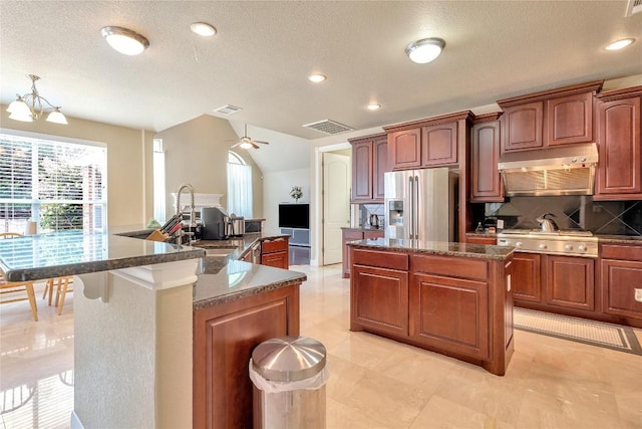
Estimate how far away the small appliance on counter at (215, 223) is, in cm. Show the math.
Edge pixels: (213, 206), (213, 240)
Physical size: about 33.7 cm
Size in the image = 240 - 206 = 34 px
Focal length: about 310 px
Depth = focal length * physical size / size in the image = 310 * 33.7 / 34 = 307.3 cm
